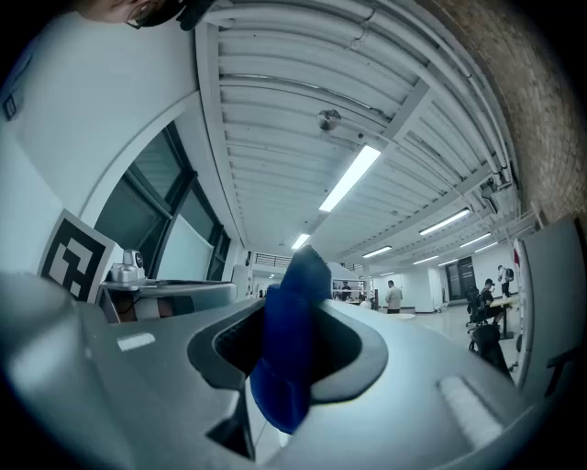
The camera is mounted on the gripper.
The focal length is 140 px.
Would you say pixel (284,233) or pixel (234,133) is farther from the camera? pixel (284,233)
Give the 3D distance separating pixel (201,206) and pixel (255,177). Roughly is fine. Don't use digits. one hundred thirteen centimetres
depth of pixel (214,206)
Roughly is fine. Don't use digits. two hundred twenty-nine centimetres
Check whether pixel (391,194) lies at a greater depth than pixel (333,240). no
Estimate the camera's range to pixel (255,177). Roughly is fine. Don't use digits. one hundred ninety-seven centimetres
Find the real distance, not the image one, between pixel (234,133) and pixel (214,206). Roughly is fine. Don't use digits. one hundred forty-one centimetres
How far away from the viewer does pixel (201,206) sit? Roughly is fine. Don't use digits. two hundred fifteen centimetres
